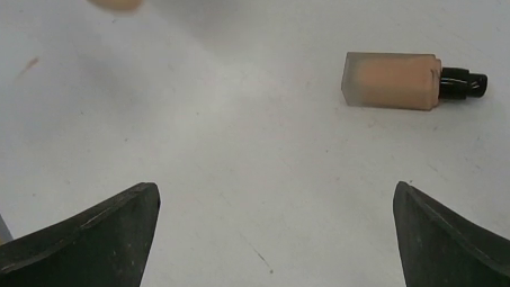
(1) From the wrist camera's view, which side of the tan black-capped bottle at (379, 80) faces toward the gripper: right or left?
Solution: Left.
(2) In which direction, left or right, would the tan black-capped bottle at (379, 80) travel across the frame if it were brought toward the middle?
Solution: Left.
